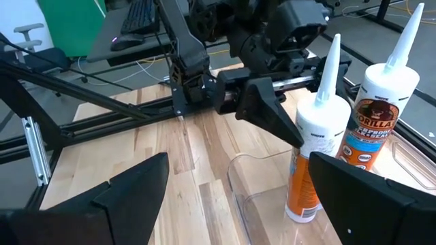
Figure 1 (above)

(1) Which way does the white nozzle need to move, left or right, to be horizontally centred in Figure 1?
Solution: left
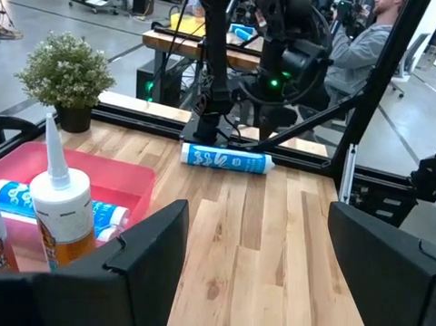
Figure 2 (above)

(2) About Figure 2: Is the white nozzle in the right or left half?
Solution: left
